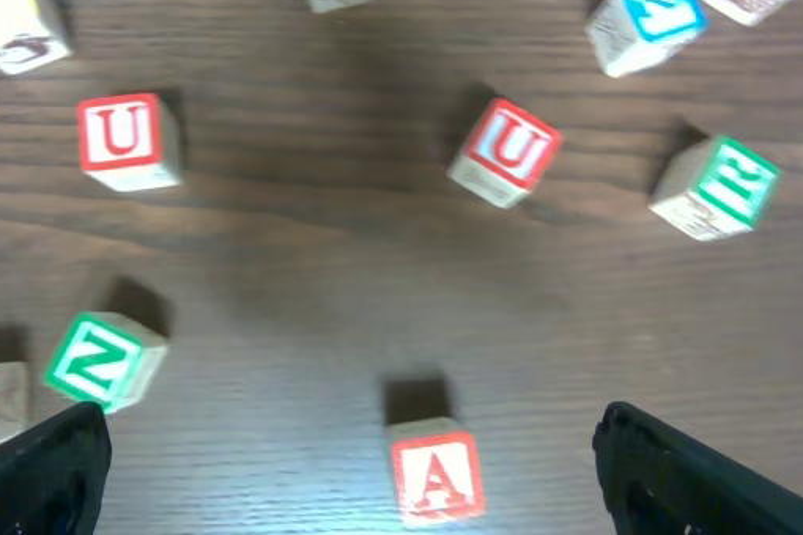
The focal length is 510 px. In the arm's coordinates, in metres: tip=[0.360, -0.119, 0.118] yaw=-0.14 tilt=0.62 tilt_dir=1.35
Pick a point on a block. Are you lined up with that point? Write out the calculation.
Block: pixel (435, 472)
Going straight down, the gripper lands at: (327, 380)
Offset right in the image ≈ 0.040 m
Offset up in the image ≈ -0.031 m
Image right, in the arm's axes = (cos(yaw), sin(yaw)) = (cos(-0.14), sin(-0.14)) = (0.990, -0.140)
Image up, in the arm's axes = (-sin(yaw), cos(yaw)) = (0.140, 0.990)
Move = offset right × image right + offset up × image up = 0.040 × (0.990, -0.140) + (-0.031) × (0.140, 0.990) = (0.035, -0.036) m
Target = tip + move = (0.360, -0.119) + (0.035, -0.036) = (0.395, -0.155) m
Length of the move = √(0.035² + (-0.036)²) = 0.050 m
Lined up (within 0.02 m)? 0.050 ≥ 0.02, so no
